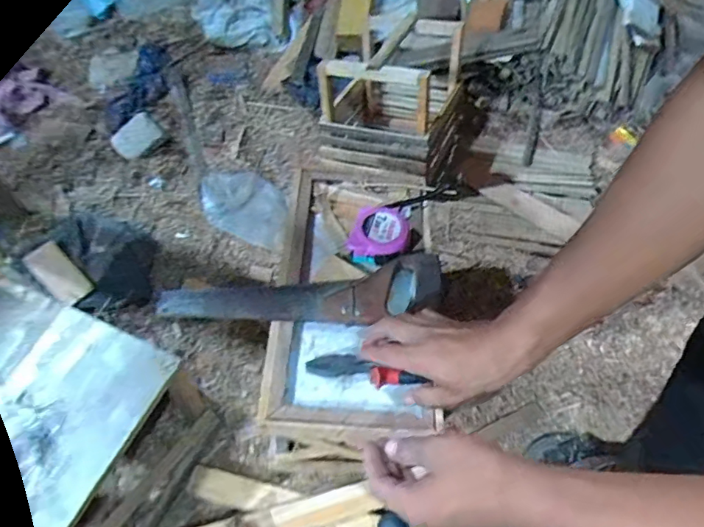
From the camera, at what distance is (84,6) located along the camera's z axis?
119.6 cm

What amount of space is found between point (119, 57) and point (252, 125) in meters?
0.406

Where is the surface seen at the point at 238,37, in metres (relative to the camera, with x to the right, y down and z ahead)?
(-0.300, -0.596, 1.319)

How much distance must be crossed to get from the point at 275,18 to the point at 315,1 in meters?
0.129

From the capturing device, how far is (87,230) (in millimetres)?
898

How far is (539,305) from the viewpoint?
402 millimetres

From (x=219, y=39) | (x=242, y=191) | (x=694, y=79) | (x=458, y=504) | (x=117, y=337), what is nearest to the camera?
(x=694, y=79)

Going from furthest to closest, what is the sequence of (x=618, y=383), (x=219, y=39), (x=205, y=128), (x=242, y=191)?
1. (x=219, y=39)
2. (x=205, y=128)
3. (x=242, y=191)
4. (x=618, y=383)

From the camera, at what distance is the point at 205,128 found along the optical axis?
3.723ft

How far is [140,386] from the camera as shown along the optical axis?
594 millimetres

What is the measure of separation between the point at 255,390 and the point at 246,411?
0.116ft

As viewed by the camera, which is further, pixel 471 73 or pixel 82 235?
pixel 471 73

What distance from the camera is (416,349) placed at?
462 millimetres

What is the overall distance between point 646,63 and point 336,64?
2.853 feet

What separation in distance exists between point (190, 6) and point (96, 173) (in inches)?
25.51

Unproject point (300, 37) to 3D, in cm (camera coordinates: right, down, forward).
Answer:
(-13.9, -60.5, 134.2)

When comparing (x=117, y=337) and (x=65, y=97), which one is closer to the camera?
(x=117, y=337)

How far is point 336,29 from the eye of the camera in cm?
128.1

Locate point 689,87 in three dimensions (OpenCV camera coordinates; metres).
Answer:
(0.199, -0.104, 0.295)

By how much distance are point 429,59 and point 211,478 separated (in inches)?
37.55

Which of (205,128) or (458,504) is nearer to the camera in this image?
(458,504)

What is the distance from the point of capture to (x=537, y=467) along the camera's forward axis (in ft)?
1.049

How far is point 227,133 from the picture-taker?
1126 millimetres
